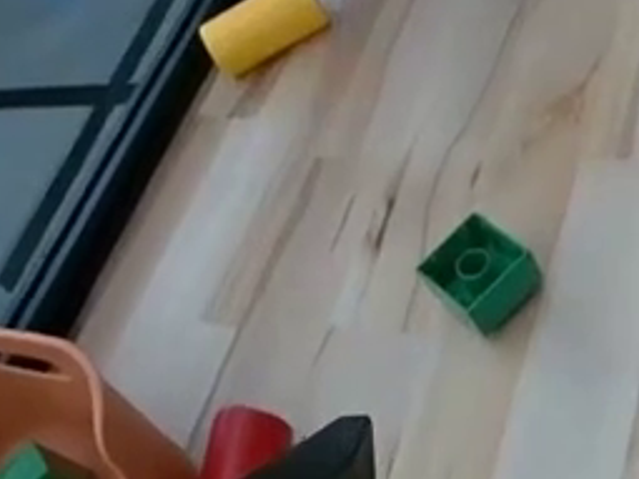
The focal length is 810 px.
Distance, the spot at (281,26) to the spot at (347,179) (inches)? The distance is about 4.2 in.
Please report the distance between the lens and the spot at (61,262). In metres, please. Around 0.416 m.
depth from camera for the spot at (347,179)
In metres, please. Estimated at 0.383 m.
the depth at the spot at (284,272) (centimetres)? 36.7 cm.
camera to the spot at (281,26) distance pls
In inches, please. About 17.5 in.
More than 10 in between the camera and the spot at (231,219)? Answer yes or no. Yes.
